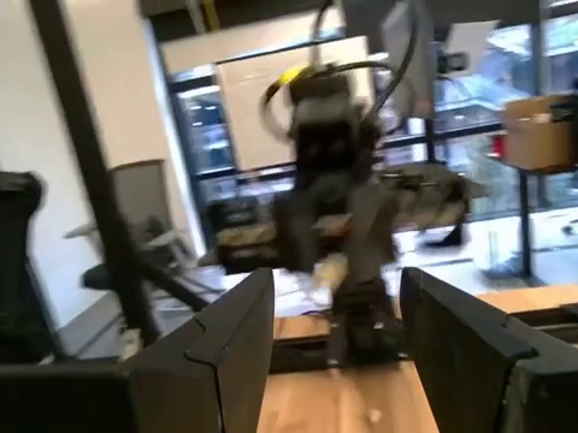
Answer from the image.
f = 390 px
> At what distance from the camera does the surface at (325, 96) appear (metres)? Return JSON.
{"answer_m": 0.32}
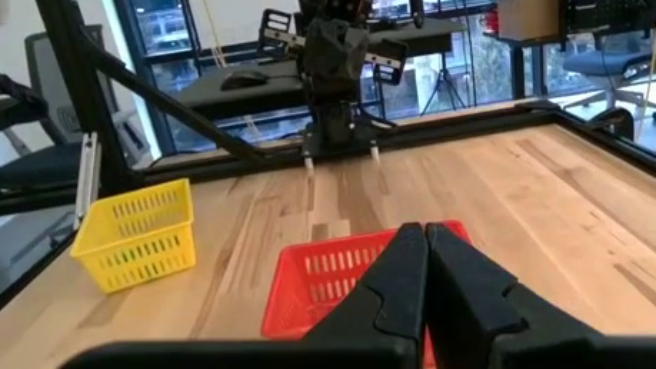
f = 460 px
> At what distance from the camera does the surface at (17, 368) appear (metres)? Return JSON.
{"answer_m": 0.41}
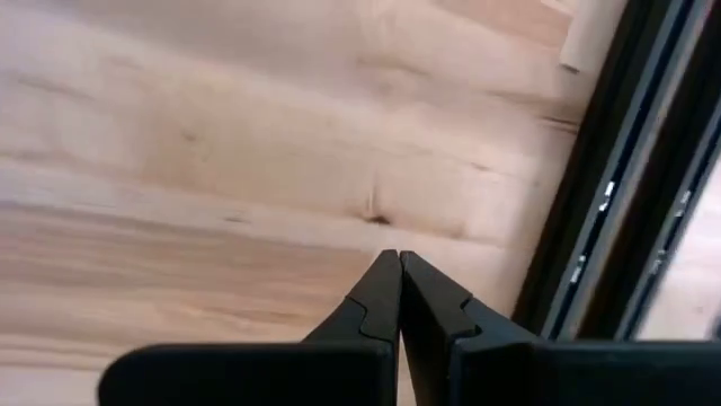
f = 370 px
> At what distance from the camera does the surface at (408, 169) appear (metres)? Return JSON.
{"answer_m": 0.15}
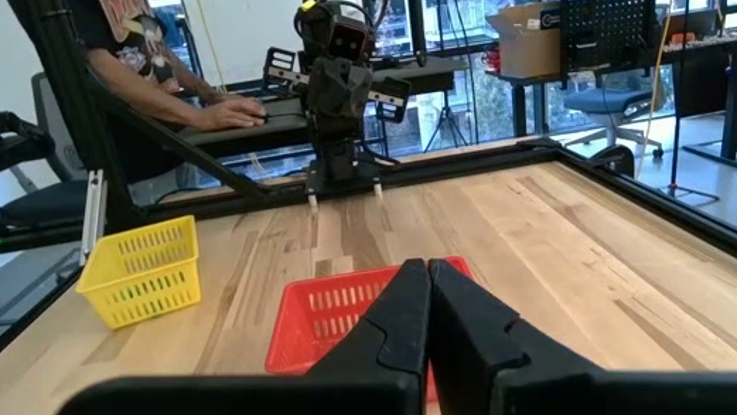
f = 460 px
> At what distance from the camera does the surface at (641, 140) appear (metres)? Return JSON.
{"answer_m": 3.24}
